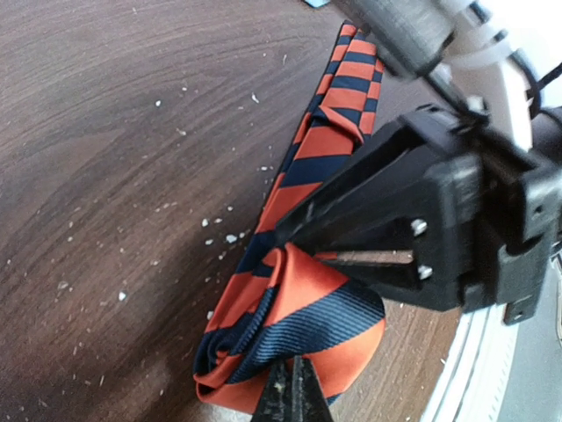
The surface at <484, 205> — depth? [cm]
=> about 8.0 centimetres
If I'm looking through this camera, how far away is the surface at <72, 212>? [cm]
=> about 11.2 centimetres
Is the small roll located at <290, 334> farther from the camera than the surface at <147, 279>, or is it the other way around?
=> the surface at <147, 279>
